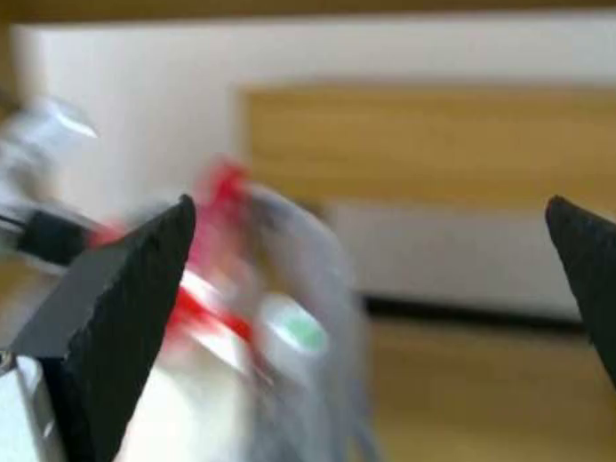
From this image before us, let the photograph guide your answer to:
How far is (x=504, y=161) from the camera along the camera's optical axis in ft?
1.357

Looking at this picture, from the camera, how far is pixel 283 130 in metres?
0.458

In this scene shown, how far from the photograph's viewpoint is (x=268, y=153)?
46.5cm

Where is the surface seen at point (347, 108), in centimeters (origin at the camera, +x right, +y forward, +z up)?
(4.1, 43.9, 9.5)

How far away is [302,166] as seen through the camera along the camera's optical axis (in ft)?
1.513

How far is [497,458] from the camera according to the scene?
576 millimetres

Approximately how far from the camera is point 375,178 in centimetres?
44.7

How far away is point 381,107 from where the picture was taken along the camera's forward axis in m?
0.432

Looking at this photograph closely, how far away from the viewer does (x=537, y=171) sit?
40.8cm

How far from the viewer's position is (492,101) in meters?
0.406
